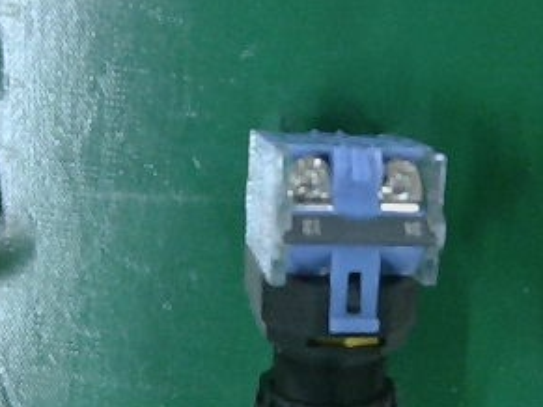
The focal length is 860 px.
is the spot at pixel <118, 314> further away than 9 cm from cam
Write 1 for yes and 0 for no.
1
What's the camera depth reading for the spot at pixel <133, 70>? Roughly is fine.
approx. 18 cm
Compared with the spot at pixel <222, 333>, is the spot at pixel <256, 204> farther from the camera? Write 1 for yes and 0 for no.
0
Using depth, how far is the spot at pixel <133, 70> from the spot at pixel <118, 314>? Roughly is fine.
approx. 5 cm
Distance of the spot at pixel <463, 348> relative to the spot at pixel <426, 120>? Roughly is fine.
approx. 5 cm
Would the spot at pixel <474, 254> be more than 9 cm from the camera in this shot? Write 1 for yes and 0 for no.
1
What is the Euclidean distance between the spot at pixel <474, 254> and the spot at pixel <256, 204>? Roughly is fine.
approx. 5 cm
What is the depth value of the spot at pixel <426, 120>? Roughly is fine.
approx. 17 cm
